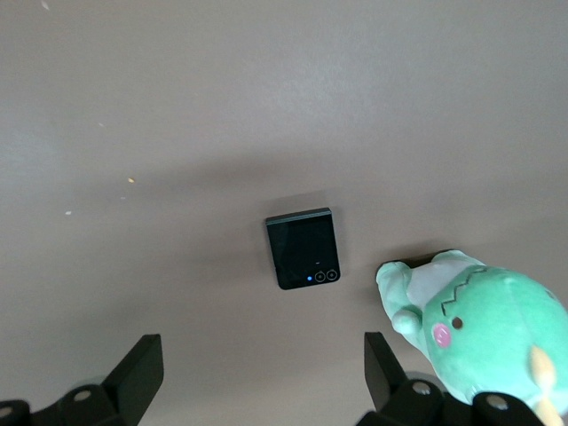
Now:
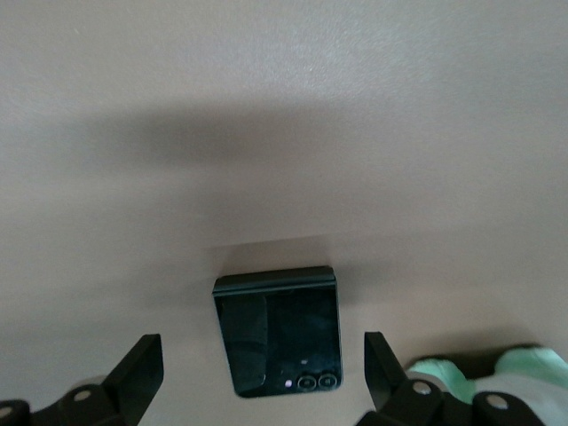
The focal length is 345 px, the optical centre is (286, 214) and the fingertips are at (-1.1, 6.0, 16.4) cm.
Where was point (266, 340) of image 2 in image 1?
[295, 251]
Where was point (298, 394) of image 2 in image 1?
[315, 285]
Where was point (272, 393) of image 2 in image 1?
[300, 285]
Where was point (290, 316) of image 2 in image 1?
[307, 235]
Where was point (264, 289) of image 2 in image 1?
[292, 219]
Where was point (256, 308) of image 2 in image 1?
[289, 231]
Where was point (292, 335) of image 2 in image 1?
[309, 247]
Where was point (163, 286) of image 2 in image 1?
[236, 225]
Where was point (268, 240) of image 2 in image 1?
[293, 194]
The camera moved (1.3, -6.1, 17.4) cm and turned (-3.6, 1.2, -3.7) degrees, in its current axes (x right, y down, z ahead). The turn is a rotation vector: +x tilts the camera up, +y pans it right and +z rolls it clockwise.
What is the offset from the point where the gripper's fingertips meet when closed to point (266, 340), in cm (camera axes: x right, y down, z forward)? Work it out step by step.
In image 1: (295, 251)
Lens distortion: small
Corrected for the turn = (295, 251) rotated by (3.6, -1.2, 3.7) degrees = (286, 229)
Disparity in y = 229 - 340 = -111 px
Pixels from centre = 229 - 214 = 15 px
Depth = (focal length * move down - pixels from centre * move ahead) / disparity = (345 * (-6.1) - 15 * 17.4) / (-111) = (-2104.5 - 261) / (-111) = -2365.5 / (-111) = 21.3 cm
Right of the camera = (x - centre x) * depth / focal length = (266 - 286) * 21.3 / 345 = -1.2 cm
Down from the camera = (y - centre y) * depth / focal length = (340 - 214) * 21.3 / 345 = 7.8 cm
Offset = (right, down, depth) - fingertips = (-1.2, 7.8, 21.3) - (-1.1, 6.0, 16.4) = (-0.1, 1.8, 4.9) cm
Between the fingers? no
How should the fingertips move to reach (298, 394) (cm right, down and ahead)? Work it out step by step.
In image 1: (315, 285)
Lens distortion: small
Corrected for the turn = (315, 285) rotated by (3.6, -1.2, 3.7) degrees = (304, 264)
Disparity in y = 264 - 394 = -130 px
Pixels from centre = 264 - 214 = 50 px
Depth = (focal length * move down - pixels from centre * move ahead) / disparity = (345 * (-6.1) - 50 * 17.4) / (-130) = (-2104.5 - 870) / (-130) = -2974.5 / (-130) = 22.9 cm
Right of the camera = (x - centre x) * depth / focal length = (298 - 286) * 22.9 / 345 = 0.8 cm
Down from the camera = (y - centre y) * depth / focal length = (394 - 214) * 22.9 / 345 = 11.9 cm
Offset = (right, down, depth) - fingertips = (0.8, 11.9, 22.9) - (-1.1, 6.0, 16.4) = (1.9, 5.9, 6.5) cm
Between the fingers? no
